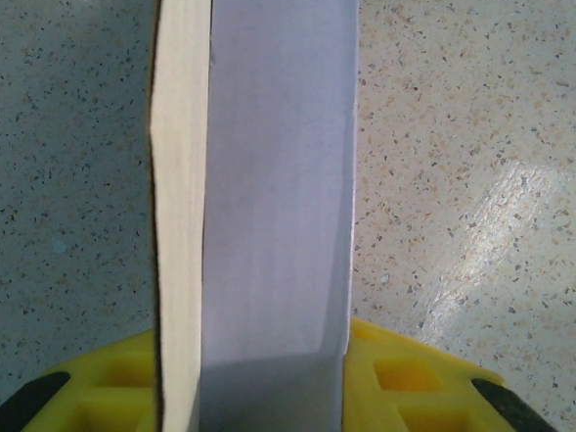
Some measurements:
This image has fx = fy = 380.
Input: How far must I translate sideways so my jaws align with the paper box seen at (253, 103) (inches)? Digits only. Count left as positive.
Output: 0.1
Input: From the camera, how far is the paper box (inches)? Digits only.
Output: 2.7
Input: in the cam frame, jaws up or down toward the paper box
Output: up
